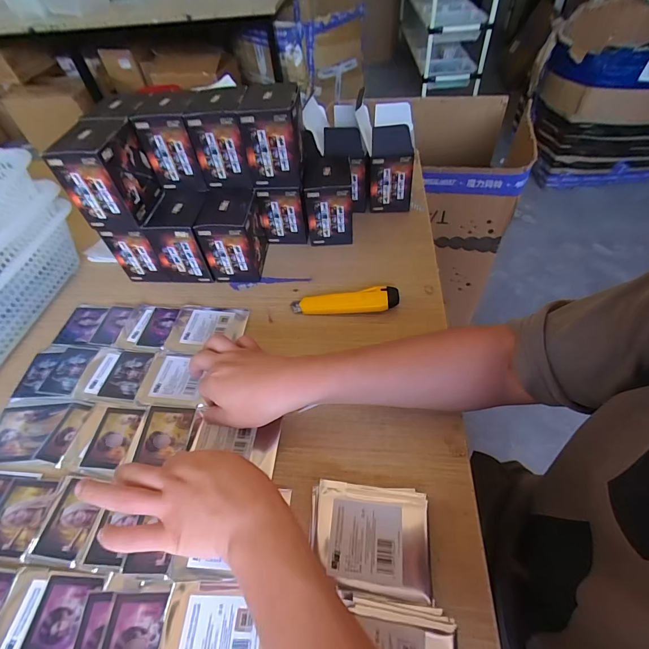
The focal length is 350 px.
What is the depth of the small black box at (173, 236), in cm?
55.2
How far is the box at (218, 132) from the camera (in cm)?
50.9
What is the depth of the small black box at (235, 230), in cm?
54.5
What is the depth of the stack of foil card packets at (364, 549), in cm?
32.4
